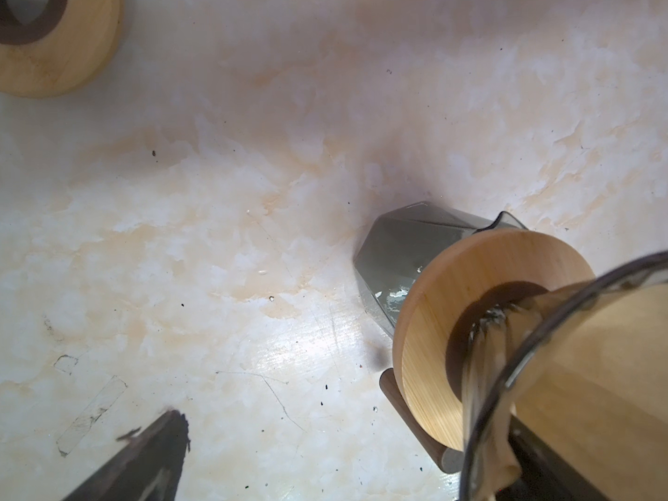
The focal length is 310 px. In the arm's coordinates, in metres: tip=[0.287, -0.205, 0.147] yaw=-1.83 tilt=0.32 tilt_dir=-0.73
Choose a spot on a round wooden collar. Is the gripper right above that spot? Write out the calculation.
Round wooden collar: pixel (502, 265)
Going straight down, the gripper lands at: (299, 292)
Error right in the image: about 0.079 m
Error up in the image: about 0.039 m
Image right, in the arm's axes = (cos(yaw), sin(yaw)) = (cos(-1.83), sin(-1.83)) = (-0.256, -0.967)
Image up, in the arm's axes = (-sin(yaw), cos(yaw)) = (0.967, -0.256)
Move = error right * image right + error up * image up = 0.079 * (-0.256, -0.967) + 0.039 * (0.967, -0.256) = (0.017, -0.086) m
New position = tip + move = (0.287, -0.205) + (0.017, -0.086) = (0.304, -0.291) m
Distance to move = sqrt(0.017^2 + (-0.086)^2) = 0.088 m
Lined up (within 0.02 m)? 0.088 >= 0.02, so no
